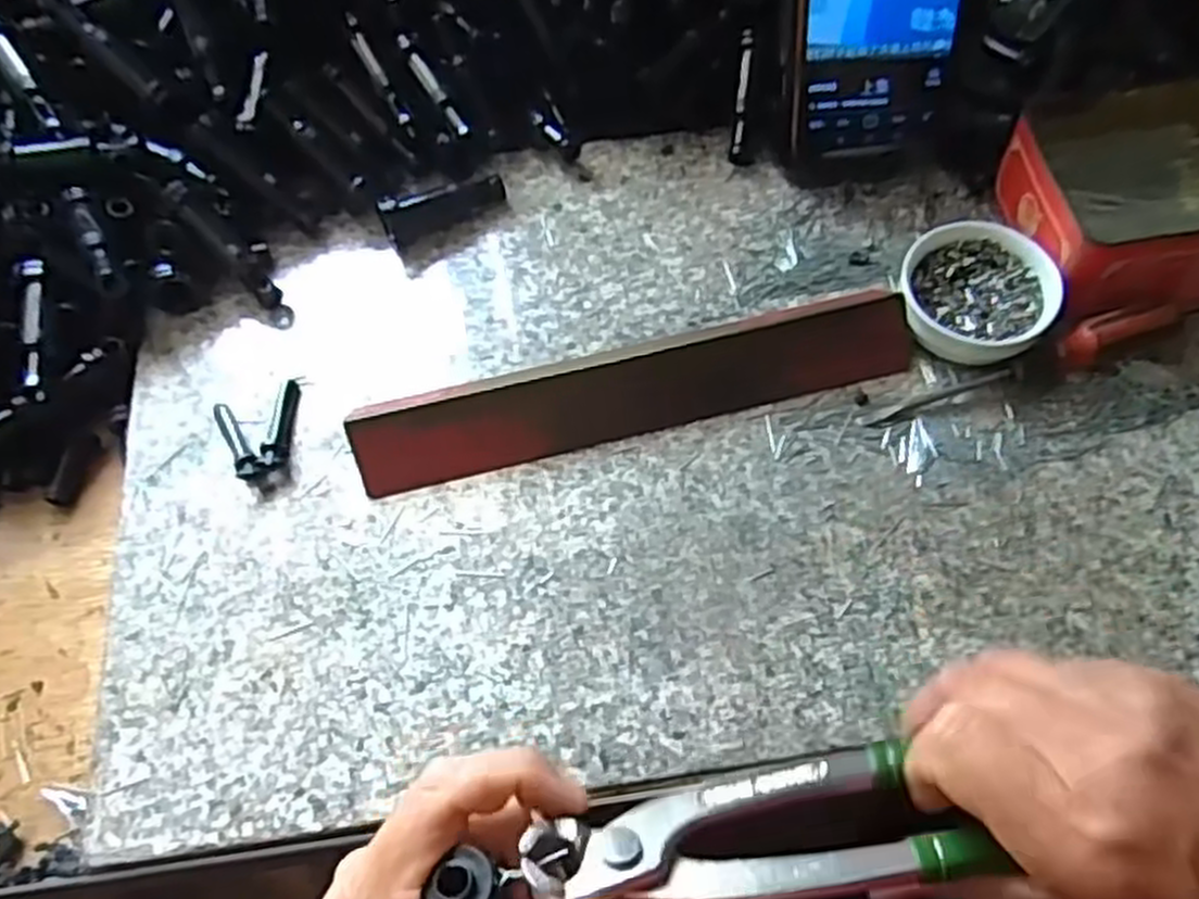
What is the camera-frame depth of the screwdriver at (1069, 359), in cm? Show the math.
Edge pixels: (890, 427), (1160, 308)
Real size across the line of sight ≈ 13.3 cm
Size in the image = √((1160 - 890)² + (427 - 308)²) = 295 px
Focal length ≈ 870 px
Depth = focal length · real size / size in the image = 870 · 13.3 / 295 = 39.2 cm
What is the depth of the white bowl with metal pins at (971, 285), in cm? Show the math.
Edge pixels: (898, 288), (1064, 288)
Real size across the line of sight ≈ 7.9 cm
Size in the image = 1064 - 898 = 166 px
Depth = focal length · real size / size in the image = 870 · 7.9 / 166 = 41.4 cm
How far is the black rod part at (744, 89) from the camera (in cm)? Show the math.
Edge pixels: (744, 30), (741, 168)
Real size across the line of sight ≈ 7.4 cm
Size in the image = √((744 - 741)² + (168 - 30)²) = 138 px
Depth = focal length · real size / size in the image = 870 · 7.4 / 138 = 46.7 cm
